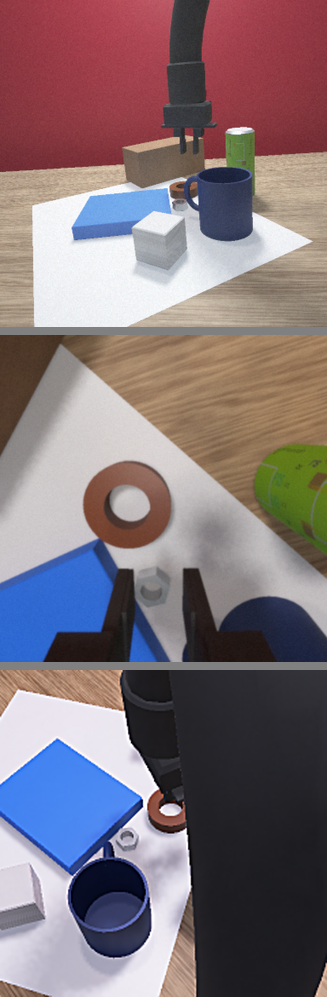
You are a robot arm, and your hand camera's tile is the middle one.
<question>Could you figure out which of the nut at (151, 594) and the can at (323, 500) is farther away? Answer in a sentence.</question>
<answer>Depth comparison of the nut at (151, 594) and the can at (323, 500): the farther is the nut.</answer>
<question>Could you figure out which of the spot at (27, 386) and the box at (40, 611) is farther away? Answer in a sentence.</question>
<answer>Depth comparison of the spot at (27, 386) and the box at (40, 611): the farther is the box at (40, 611).</answer>
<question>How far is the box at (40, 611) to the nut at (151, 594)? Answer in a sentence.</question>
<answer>The distance of the box at (40, 611) from the nut at (151, 594) is about 8.5 cm.</answer>
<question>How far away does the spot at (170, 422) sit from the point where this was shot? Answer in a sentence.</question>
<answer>Along the camera's viewing axis, the spot at (170, 422) is 18.2 cm out.</answer>
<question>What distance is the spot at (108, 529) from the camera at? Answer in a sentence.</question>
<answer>In camera coordinates, the spot at (108, 529) has a depth of 18.0 cm.</answer>
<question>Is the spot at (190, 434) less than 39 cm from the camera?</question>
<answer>yes</answer>
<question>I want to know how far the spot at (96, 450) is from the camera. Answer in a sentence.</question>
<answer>Along the camera's viewing axis, the spot at (96, 450) is 18.6 cm out.</answer>
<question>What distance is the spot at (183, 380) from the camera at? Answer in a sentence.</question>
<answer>The spot at (183, 380) sits 17.5 cm from the camera.</answer>
